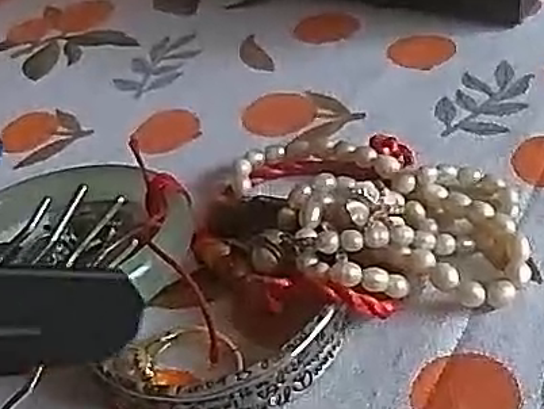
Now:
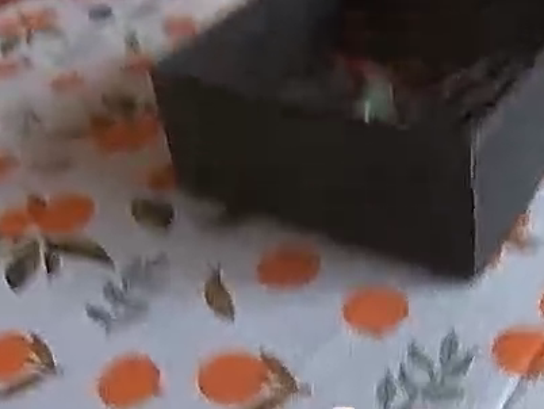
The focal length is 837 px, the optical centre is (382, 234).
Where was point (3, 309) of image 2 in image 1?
[23, 96]
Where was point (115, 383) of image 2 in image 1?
[150, 135]
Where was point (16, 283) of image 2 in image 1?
[36, 74]
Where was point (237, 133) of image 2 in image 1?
out of view
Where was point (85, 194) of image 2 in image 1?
out of view
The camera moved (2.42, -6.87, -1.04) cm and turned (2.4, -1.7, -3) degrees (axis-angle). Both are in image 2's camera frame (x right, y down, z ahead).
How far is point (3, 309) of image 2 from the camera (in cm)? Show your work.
Match in image 1: (23, 96)
Lens distortion: too large to triangulate
Depth ≈ 27.6 cm
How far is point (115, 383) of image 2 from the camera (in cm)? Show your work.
Match in image 1: (150, 135)
Lens distortion: too large to triangulate
Depth ≈ 24.6 cm
